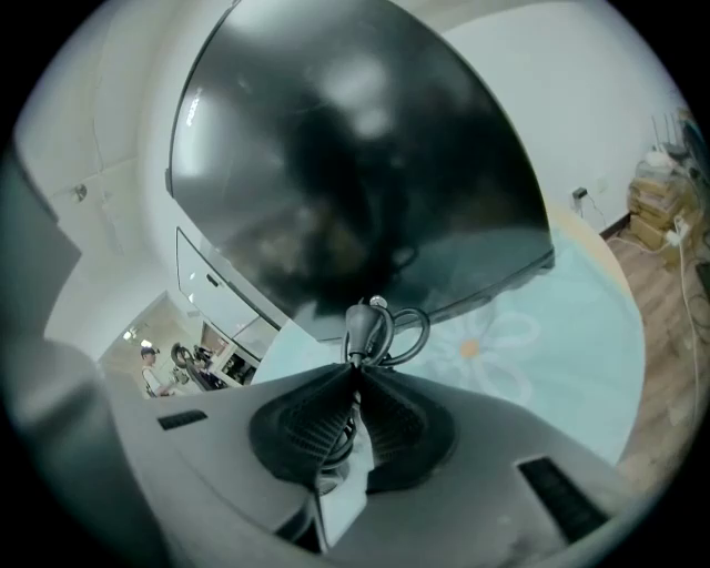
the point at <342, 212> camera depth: 0.143 m
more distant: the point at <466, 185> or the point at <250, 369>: The point at <250, 369>
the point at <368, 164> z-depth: 0.113 m
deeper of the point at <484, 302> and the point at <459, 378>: The point at <484, 302>
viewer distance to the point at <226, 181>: 0.150 m
